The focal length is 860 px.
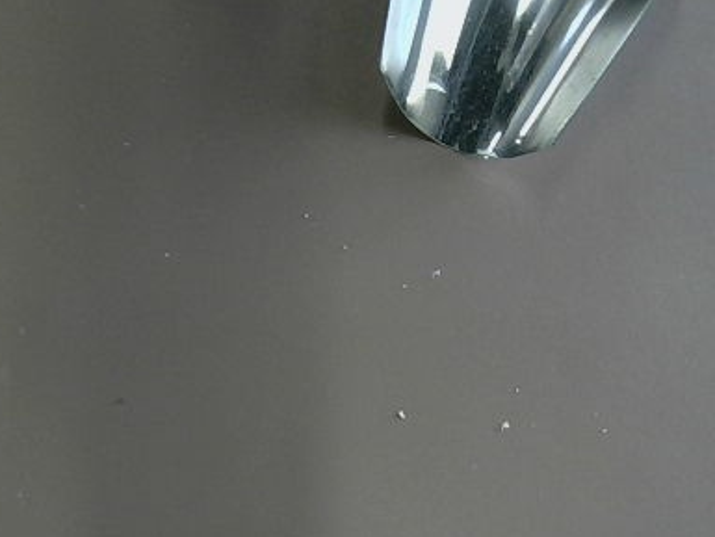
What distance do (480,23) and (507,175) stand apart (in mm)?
57

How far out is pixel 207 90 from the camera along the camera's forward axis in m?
0.332

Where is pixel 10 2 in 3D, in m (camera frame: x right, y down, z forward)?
(-0.128, -0.099, 0.338)

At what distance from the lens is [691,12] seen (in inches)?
12.48

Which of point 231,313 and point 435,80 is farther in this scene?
point 231,313

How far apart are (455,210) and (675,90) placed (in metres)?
0.095

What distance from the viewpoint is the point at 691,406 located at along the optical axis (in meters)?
0.317

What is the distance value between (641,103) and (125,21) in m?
0.196

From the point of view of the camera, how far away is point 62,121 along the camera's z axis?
1.103ft

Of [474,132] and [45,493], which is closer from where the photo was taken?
[474,132]

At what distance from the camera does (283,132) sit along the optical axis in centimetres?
32.9

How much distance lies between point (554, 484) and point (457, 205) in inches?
4.45

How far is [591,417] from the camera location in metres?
0.320

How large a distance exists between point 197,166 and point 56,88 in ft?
0.196

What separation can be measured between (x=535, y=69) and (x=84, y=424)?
214 millimetres

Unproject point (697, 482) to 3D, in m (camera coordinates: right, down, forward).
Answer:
(0.130, 0.082, 0.317)

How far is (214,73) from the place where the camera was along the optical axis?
331 mm

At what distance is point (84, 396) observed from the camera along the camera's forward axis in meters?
0.336

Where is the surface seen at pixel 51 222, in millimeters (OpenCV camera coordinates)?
(-114, -17, 337)

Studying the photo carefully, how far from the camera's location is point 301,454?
32.9 cm
